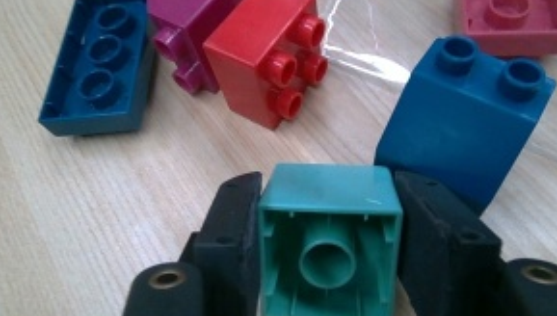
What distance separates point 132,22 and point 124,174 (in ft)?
0.200

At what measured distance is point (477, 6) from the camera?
0.454ft

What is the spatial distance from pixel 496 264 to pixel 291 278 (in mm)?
45

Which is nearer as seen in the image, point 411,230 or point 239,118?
point 411,230

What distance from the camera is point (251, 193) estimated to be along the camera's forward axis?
87 millimetres

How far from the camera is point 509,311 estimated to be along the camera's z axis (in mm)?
59

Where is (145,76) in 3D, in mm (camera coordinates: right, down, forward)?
(-47, -29, 150)

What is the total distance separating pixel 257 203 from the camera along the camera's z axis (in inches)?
3.39

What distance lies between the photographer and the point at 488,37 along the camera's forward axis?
5.02 inches

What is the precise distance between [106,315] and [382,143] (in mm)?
91

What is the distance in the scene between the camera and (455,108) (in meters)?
0.101

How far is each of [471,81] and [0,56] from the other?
18.2 centimetres

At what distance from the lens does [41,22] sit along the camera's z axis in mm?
185

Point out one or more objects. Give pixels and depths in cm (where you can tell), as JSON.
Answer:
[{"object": "pink-red brick", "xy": [513, 10], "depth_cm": 13.6}, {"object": "blue brick", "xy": [461, 122], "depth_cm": 10.1}, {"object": "teal brick", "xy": [326, 241]}, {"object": "red brick", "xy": [266, 51], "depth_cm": 11.6}, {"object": "flat dark-blue brick", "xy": [97, 58], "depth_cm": 15.7}]

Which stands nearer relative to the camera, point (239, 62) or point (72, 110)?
point (239, 62)

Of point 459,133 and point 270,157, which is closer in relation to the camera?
point 459,133

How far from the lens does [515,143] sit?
0.314 feet

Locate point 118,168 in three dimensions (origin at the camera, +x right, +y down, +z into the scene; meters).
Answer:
(-0.054, 0.004, 0.142)
